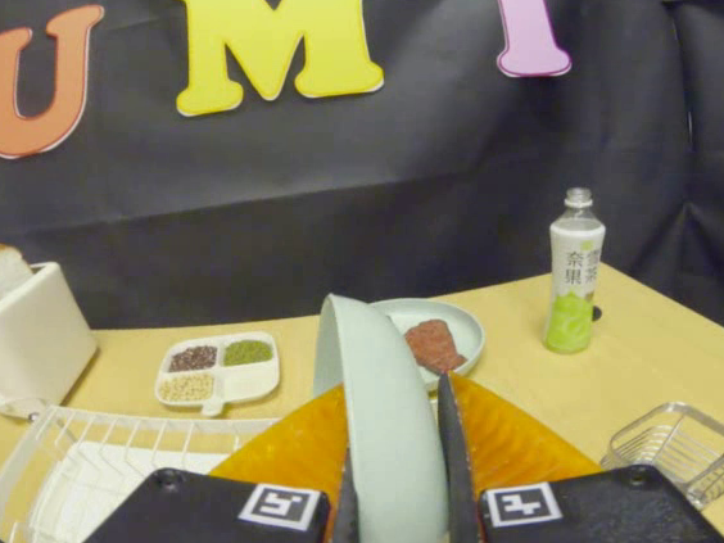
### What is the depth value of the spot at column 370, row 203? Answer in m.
0.680

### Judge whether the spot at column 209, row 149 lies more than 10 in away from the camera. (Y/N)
Y

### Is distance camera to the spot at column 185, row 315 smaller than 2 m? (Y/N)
Y

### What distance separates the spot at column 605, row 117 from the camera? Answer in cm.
68.2

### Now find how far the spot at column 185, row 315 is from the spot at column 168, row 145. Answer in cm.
33.6

